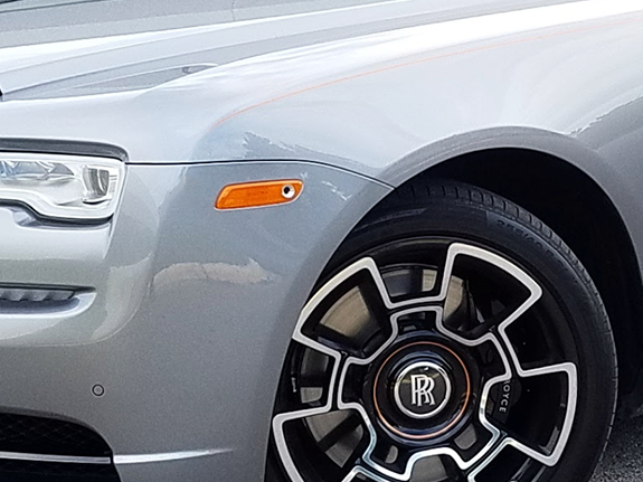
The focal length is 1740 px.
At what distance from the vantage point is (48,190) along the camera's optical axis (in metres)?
2.74

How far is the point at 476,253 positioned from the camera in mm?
3017

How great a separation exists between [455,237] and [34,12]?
90cm

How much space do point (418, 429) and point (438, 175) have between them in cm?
45

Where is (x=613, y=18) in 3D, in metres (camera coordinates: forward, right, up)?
(3.22, 0.55, 0.42)

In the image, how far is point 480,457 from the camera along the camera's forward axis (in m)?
3.12

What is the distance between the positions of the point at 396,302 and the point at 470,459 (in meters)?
0.34

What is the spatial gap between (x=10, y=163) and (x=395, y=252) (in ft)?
2.16

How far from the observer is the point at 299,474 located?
298 centimetres

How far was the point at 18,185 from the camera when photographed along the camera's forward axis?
275cm

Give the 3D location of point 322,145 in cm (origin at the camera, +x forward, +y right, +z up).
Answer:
(283, 0, 15)

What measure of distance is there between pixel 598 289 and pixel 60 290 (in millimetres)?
1125

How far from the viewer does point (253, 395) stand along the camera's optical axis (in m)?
2.82

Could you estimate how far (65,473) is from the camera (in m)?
2.88

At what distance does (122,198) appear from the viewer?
2.70 m

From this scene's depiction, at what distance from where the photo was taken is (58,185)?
2.75 m

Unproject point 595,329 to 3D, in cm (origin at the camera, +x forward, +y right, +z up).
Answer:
(313, 50, -16)

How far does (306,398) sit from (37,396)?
48 cm
